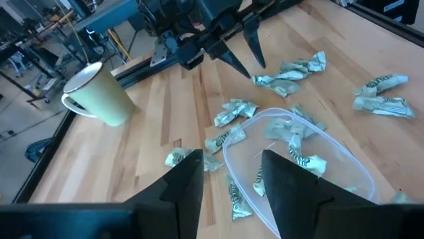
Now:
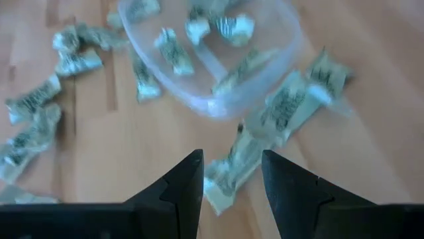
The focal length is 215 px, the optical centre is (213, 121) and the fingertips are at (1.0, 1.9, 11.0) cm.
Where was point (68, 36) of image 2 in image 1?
[177, 157]
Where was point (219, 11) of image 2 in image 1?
[297, 146]
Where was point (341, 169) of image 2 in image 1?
out of view
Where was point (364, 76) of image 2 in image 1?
out of view
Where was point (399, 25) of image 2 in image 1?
out of view
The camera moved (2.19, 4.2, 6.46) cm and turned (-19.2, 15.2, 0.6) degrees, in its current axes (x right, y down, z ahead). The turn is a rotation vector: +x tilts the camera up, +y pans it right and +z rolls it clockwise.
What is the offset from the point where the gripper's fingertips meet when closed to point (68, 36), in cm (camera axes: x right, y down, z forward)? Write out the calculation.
Same point in image 1: (177, 157)
Lens distortion: small
Without the rotation = (177, 157) rotated by (19.2, -15.2, -0.6) degrees = (114, 85)
Shift in y = 85 − 36 = 49 px
Pixels from centre = 85 − 121 = -36 px
Depth = (focal length × move down − pixels from centre × move ahead) ÷ shift = (215 × 4.2 − (-36) × 6.46) ÷ 49 = (903 − (-232.56)) ÷ 49 = 1135.56 ÷ 49 = 23.2 cm
Right of the camera ≈ -15.9 cm
Down from the camera ≈ -9.3 cm
Offset = (right, down, depth) − fingertips = (-15.9, -9.3, 23.2) − (1.0, 1.9, 11.0) = (-16.9, -11.2, 12.2) cm
Would closing now pinch that exact spot? no
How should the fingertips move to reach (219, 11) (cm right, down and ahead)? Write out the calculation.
Same point in image 1: (297, 146)
Lens distortion: small
Without the rotation = (297, 146) rotated by (19.2, -15.2, -0.6) degrees = (236, 73)
Shift in y = 73 − 11 = 62 px
Pixels from centre = 73 − 121 = -48 px
Depth = (focal length × move down − pixels from centre × move ahead) ÷ shift = (215 × 4.2 − (-48) × 6.46) ÷ 62 = (903 − (-310.08)) ÷ 62 = 1213.08 ÷ 62 = 19.6 cm
Right of the camera = (x − centre x) × depth ÷ focal length = (219 − 213) × 19.6 ÷ 215 = 0.5 cm
Down from the camera = (y − centre y) × depth ÷ focal length = (11 − 121) × 19.6 ÷ 215 = -10.0 cm
Offset = (right, down, depth) − fingertips = (0.5, -10.0, 19.6) − (1.0, 1.9, 11.0) = (-0.5, -11.9, 8.6) cm
Would closing now pinch that exact spot? no
